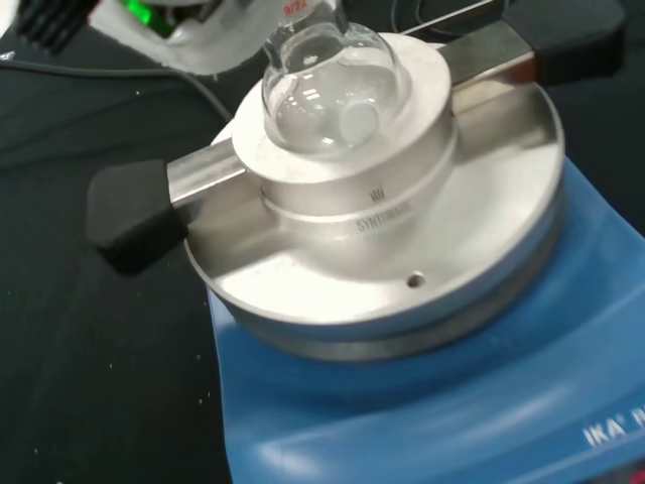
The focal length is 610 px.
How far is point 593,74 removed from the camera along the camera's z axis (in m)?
0.209

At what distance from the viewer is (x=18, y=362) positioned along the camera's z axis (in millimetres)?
354

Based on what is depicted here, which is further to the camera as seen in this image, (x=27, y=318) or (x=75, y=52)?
(x=75, y=52)

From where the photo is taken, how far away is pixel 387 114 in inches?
7.88

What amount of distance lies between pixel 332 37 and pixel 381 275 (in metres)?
0.080

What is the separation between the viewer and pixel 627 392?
0.613ft

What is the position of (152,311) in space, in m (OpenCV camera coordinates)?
(-0.098, 0.039, 0.349)

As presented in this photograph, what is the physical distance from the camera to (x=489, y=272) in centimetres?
18.9

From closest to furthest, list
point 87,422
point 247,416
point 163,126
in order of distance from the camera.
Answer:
point 247,416
point 87,422
point 163,126

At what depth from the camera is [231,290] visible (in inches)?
8.33

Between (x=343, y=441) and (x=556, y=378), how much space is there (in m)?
0.070

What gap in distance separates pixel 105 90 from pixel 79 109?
0.028m

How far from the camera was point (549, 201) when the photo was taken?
0.652ft

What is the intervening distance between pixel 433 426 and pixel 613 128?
0.729ft

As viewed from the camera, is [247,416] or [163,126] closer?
[247,416]

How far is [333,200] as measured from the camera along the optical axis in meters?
0.200

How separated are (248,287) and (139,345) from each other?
0.497 ft

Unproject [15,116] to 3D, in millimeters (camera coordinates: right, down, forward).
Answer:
(-272, -111, 546)

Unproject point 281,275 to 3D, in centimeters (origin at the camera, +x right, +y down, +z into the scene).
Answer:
(-1.5, 1.1, 20.9)

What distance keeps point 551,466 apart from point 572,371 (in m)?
0.030

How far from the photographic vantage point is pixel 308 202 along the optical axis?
0.203 metres

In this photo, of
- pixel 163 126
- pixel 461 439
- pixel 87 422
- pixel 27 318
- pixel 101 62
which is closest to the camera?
pixel 461 439
